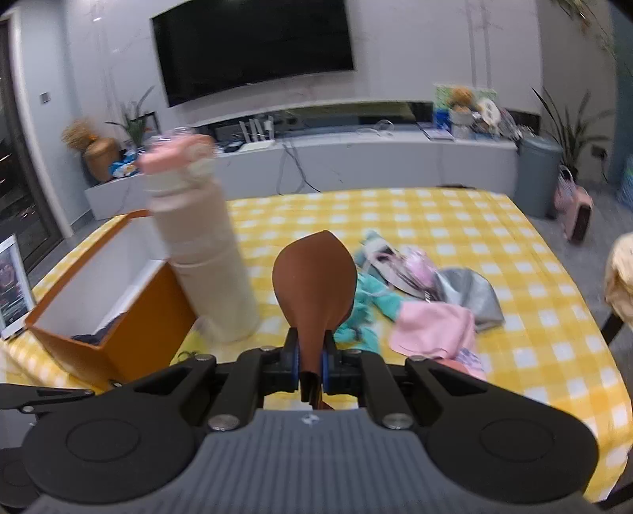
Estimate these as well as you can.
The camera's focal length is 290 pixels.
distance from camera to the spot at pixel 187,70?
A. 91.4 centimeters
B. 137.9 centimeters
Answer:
B.
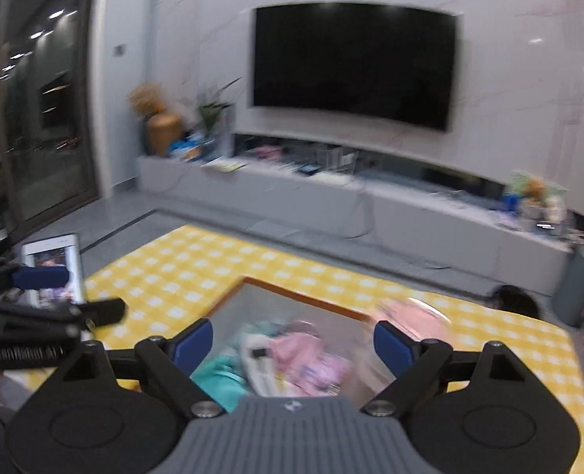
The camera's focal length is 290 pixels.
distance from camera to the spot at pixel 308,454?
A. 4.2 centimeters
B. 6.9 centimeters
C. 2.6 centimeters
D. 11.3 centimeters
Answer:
A.
